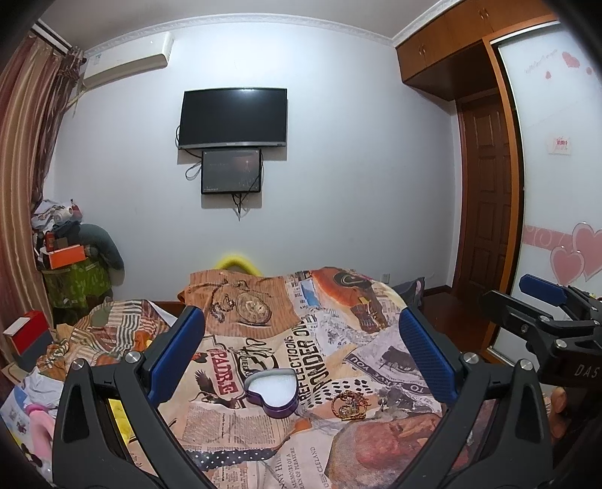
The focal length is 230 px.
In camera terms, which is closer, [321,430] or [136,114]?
[321,430]

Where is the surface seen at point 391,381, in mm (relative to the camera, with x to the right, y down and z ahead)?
(167, 259, 348)

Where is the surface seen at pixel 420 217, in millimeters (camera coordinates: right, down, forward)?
(1066, -220, 1868)

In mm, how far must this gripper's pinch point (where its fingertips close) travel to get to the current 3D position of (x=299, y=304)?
752

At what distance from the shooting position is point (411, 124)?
1689 mm

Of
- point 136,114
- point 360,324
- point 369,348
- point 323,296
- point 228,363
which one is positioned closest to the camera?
point 228,363

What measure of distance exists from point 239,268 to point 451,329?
1718 millimetres

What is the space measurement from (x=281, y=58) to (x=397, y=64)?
1.110m

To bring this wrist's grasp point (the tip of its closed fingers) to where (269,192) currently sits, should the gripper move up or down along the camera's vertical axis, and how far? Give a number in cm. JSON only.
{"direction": "up", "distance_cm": 37.3}

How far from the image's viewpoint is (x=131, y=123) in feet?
3.925

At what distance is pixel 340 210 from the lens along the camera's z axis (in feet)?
5.505

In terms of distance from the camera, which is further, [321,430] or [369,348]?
[369,348]

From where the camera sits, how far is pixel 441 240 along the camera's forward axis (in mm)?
1977

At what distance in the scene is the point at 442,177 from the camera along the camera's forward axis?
1.857 m

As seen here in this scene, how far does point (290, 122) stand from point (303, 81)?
375mm

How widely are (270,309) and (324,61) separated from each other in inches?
72.13

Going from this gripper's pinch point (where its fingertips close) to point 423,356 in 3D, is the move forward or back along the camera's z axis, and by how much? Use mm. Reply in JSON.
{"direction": "back", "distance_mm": 45}

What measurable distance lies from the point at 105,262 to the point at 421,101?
3.005m

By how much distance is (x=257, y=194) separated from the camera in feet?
4.999

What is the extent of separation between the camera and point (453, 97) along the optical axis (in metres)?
1.607

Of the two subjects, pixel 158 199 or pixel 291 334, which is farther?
pixel 158 199

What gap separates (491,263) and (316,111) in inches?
75.70

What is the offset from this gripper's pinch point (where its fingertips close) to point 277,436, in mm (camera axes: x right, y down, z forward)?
(-36, 261, 128)

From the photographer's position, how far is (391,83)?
1579mm

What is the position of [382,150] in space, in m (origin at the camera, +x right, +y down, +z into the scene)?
(0.651, -0.737, 1.671)

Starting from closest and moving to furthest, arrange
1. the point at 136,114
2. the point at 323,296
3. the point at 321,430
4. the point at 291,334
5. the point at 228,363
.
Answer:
the point at 321,430 → the point at 228,363 → the point at 291,334 → the point at 323,296 → the point at 136,114

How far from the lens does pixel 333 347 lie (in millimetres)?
484
